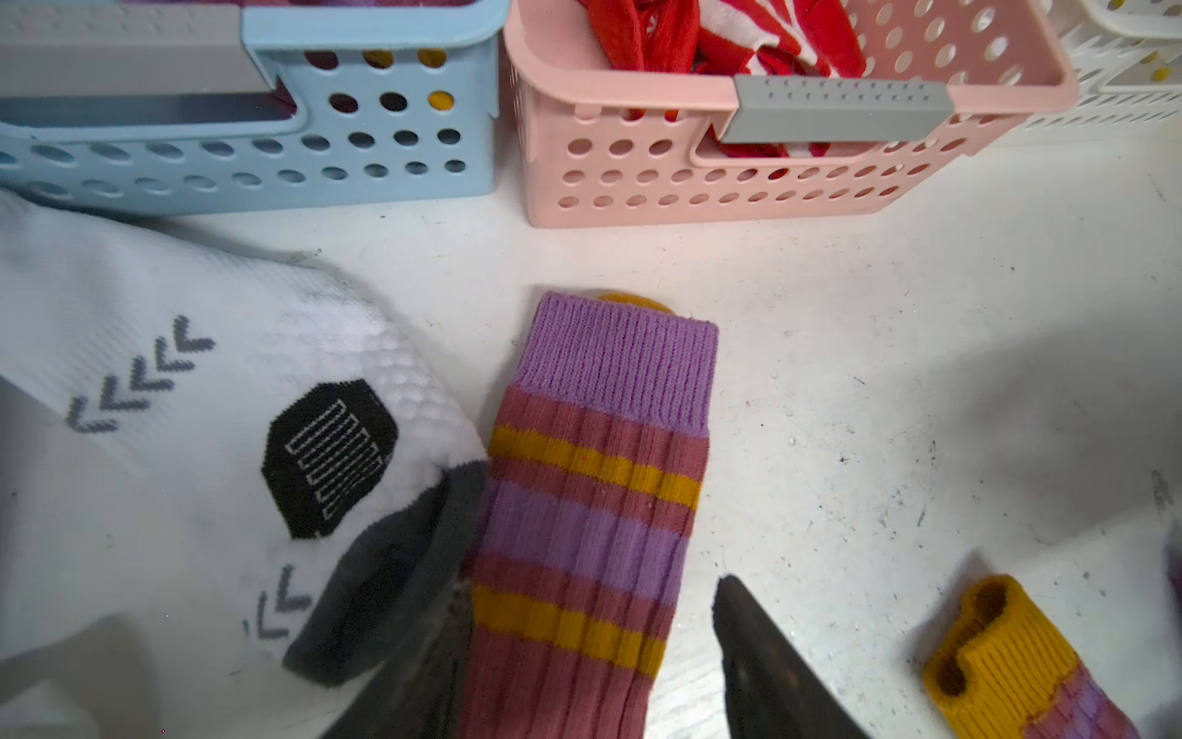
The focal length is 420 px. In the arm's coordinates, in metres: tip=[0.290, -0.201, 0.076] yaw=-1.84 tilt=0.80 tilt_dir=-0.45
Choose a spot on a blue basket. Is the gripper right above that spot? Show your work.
Blue basket: pixel (383, 28)
Spot straight below the gripper: (562, 566)
Error right in the image ≈ -0.055 m
Error up in the image ≈ 0.125 m
Image right, in the arm's axes = (cos(yaw), sin(yaw)) = (cos(-1.84), sin(-1.84)) = (-0.266, -0.964)
Image up, in the arm's axes = (-sin(yaw), cos(yaw)) = (0.964, -0.266)
Move = error right * image right + error up * image up = -0.055 * (-0.266, -0.964) + 0.125 * (0.964, -0.266) = (0.135, 0.020) m
Goal = tip + move = (0.290, -0.201) + (0.135, 0.020) = (0.425, -0.181) m
Distance to move = sqrt(0.135^2 + 0.020^2) = 0.136 m
Lined up (within 0.02 m)? 0.136 >= 0.02, so no
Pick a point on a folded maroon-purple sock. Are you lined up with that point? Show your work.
Folded maroon-purple sock: pixel (595, 511)
Spot straight below the gripper: (562, 566)
Error right in the image ≈ 0.012 m
Error up in the image ≈ 0.016 m
Image right, in the arm's axes = (cos(yaw), sin(yaw)) = (cos(-1.84), sin(-1.84)) = (-0.266, -0.964)
Image up, in the arm's axes = (-sin(yaw), cos(yaw)) = (0.964, -0.266)
Move = error right * image right + error up * image up = 0.012 * (-0.266, -0.964) + 0.016 * (0.964, -0.266) = (0.012, -0.016) m
Goal = tip + move = (0.290, -0.201) + (0.012, -0.016) = (0.302, -0.217) m
Distance to move = sqrt(0.012^2 + (-0.016)^2) = 0.02000 m
Lined up (within 0.02 m)? 0.02000 >= 0.02, so no
